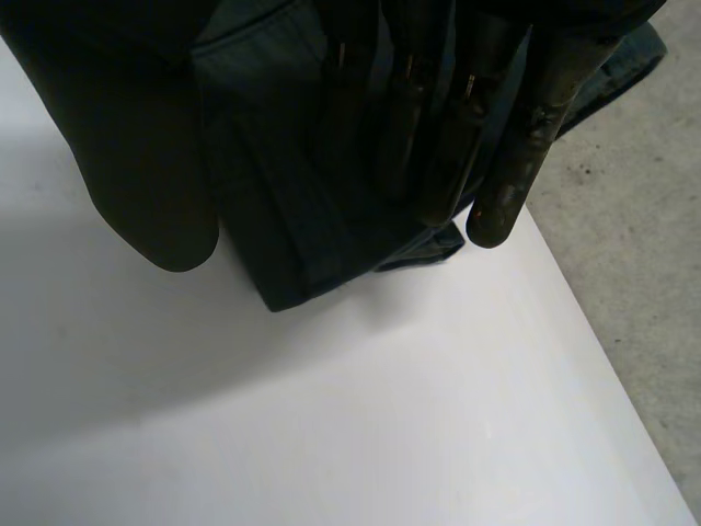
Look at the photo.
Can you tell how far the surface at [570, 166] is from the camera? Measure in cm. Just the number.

51.0

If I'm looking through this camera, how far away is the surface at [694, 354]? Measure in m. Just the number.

0.445

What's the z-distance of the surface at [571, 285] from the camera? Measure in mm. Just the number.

514

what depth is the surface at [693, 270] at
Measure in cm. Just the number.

44.4

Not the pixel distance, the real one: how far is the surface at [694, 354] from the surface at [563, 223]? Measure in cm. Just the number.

19.0

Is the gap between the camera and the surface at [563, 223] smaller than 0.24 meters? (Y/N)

N.

